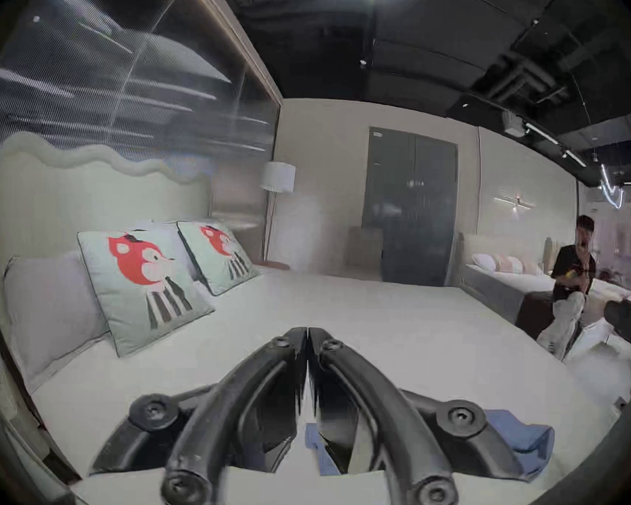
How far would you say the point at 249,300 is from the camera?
2.949 feet

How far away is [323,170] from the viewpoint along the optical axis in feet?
9.175

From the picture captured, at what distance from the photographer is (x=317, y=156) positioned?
9.111 feet

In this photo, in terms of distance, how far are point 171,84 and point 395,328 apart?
180.3 centimetres

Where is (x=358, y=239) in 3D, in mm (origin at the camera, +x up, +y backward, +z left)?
(125, -2086, -436)

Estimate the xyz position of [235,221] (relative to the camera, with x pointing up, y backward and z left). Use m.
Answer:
(0.310, -2.037, 0.819)

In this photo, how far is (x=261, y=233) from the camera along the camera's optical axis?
273.4 cm

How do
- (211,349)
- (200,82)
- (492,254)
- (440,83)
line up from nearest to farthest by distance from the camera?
1. (211,349)
2. (200,82)
3. (440,83)
4. (492,254)

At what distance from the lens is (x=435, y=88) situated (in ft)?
6.054

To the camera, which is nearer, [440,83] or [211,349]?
[211,349]

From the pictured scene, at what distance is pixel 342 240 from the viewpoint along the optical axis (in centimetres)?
291.5

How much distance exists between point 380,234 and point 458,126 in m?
2.456

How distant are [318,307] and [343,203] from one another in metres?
2.173

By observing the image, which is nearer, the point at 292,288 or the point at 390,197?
the point at 292,288

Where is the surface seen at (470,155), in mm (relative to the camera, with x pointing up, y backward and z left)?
(1490, -2469, -2459)

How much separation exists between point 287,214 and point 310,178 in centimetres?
61.8

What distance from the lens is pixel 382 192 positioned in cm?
275.6

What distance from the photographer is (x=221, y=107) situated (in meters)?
1.397

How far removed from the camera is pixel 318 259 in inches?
117.48

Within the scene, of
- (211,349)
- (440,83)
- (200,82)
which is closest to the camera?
(211,349)

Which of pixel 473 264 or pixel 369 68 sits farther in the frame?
pixel 473 264

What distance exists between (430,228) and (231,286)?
2795 mm

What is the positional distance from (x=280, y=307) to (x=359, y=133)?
275.7cm
